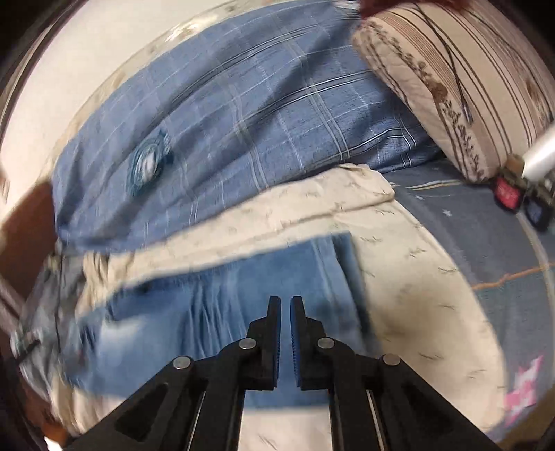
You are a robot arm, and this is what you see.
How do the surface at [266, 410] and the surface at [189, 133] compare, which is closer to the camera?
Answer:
The surface at [266, 410]
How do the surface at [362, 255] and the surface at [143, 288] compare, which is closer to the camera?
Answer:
The surface at [362, 255]
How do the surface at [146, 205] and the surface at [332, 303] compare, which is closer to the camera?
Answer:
The surface at [332, 303]
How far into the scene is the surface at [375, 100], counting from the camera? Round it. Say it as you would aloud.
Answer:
Twenty-eight centimetres
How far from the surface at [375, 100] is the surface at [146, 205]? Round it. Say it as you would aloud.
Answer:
Fifty-one centimetres
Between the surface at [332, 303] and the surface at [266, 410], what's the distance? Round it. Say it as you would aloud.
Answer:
Twelve centimetres
